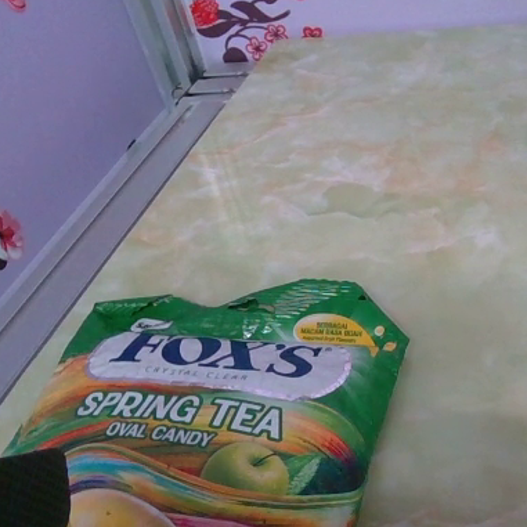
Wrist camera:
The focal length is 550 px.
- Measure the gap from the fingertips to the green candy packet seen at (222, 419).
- The gap is 76 mm.
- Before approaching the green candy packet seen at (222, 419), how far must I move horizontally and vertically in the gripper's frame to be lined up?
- You'd move 35 mm left and 37 mm down.
